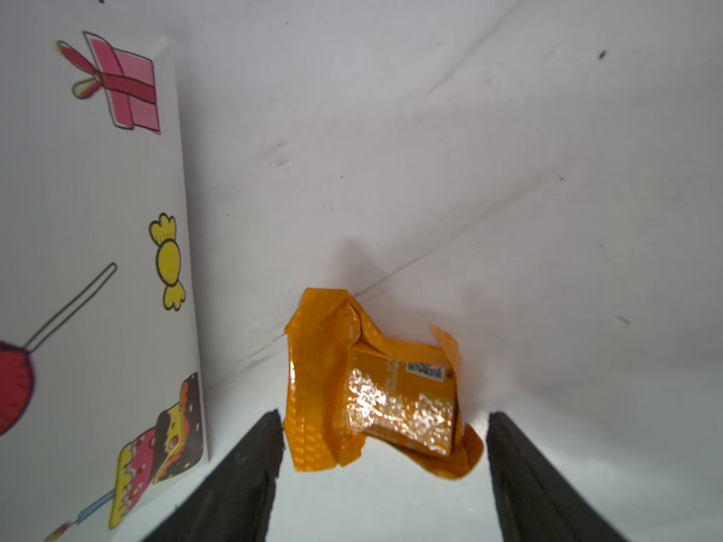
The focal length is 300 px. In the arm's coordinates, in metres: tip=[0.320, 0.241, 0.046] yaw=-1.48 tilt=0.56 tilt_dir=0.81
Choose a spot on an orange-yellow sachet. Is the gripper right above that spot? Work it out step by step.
Orange-yellow sachet: at (370, 385)
Spot straight below the gripper: (396, 402)
Offset right in the image ≈ -0.010 m
Offset up in the image ≈ 0.004 m
Image right, in the arm's axes = (cos(yaw), sin(yaw)) = (cos(-1.48), sin(-1.48)) = (0.091, -0.996)
Image up, in the arm's axes = (-sin(yaw), cos(yaw)) = (0.996, 0.091)
Move = offset right × image right + offset up × image up = -0.010 × (0.091, -0.996) + 0.004 × (0.996, 0.091) = (0.003, 0.010) m
New position = tip + move = (0.320, 0.241) + (0.003, 0.010) = (0.323, 0.251) m
Distance to move = √(0.003² + 0.010²) = 0.010 m
Lined up (within 0.02 m)? 0.010 < 0.02, so yes
